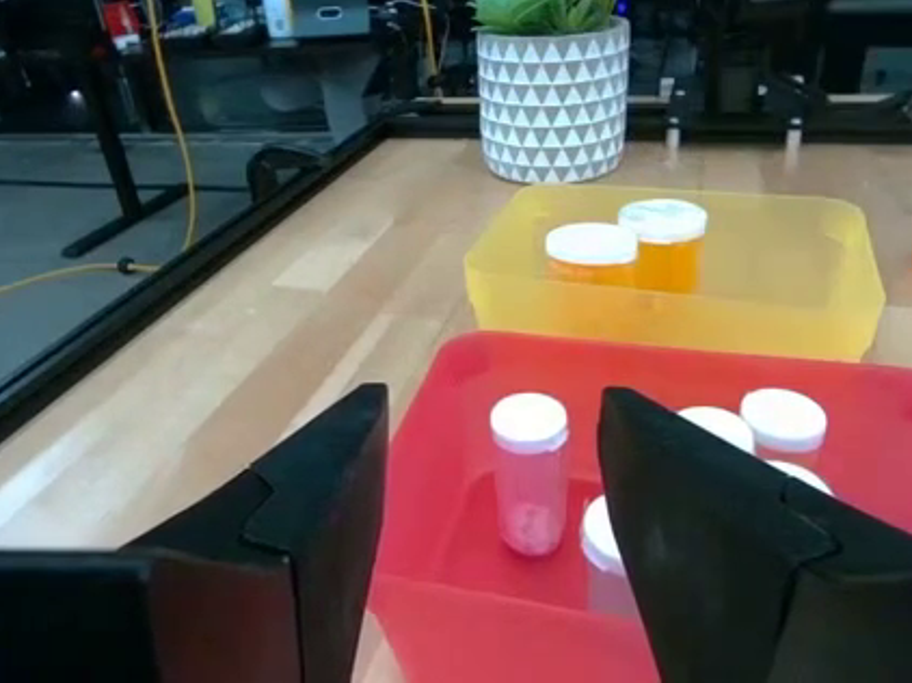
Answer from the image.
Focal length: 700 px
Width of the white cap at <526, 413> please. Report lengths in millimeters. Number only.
26
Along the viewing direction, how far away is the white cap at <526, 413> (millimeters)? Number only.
247
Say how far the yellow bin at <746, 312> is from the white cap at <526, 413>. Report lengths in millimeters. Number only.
115
